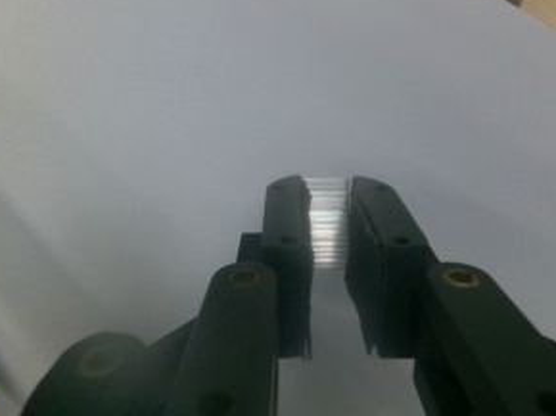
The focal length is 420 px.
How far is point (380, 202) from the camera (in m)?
0.09
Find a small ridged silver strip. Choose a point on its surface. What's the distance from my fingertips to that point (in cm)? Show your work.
Where the fingertips would meet: at (321, 217), depth: about 11.2 cm
Small ridged silver strip: at (326, 188), depth: about 10.4 cm
Ahead = object depth - fingertip depth = 10.4 - 11.2 = -0.8 cm
Right of the fingertips: about 0.1 cm
Down from the fingertips: about -0.8 cm
Total distance = sqrt(ahead^2 + right^2 + down^2) = sqrt((-0.8)^2 + 0.1^2 + (-0.8)^2) = 1.1 cm
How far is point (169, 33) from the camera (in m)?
0.15
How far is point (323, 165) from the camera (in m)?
0.13
